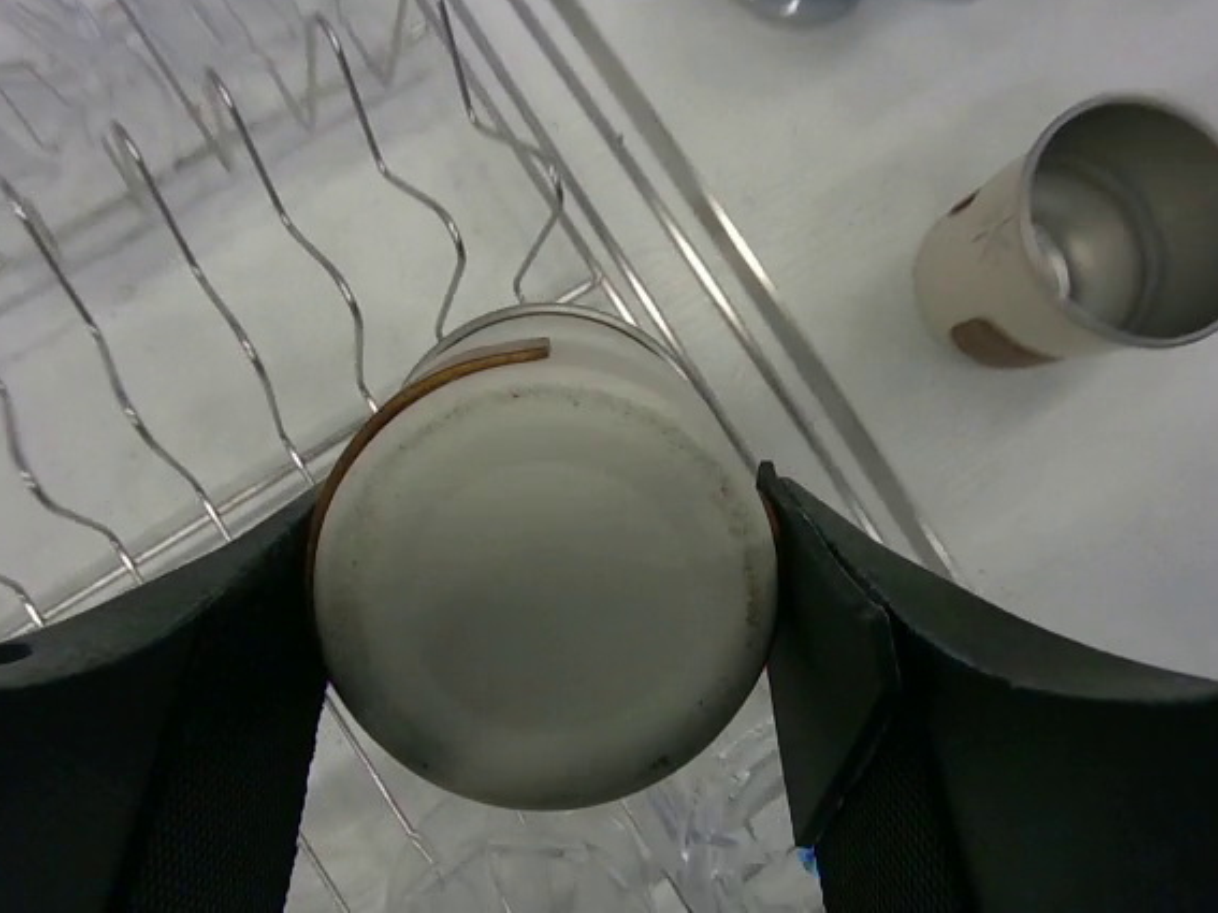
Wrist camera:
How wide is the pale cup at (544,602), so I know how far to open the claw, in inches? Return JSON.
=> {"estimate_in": 2.4}
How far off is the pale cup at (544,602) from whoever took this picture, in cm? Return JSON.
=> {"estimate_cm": 10.9}
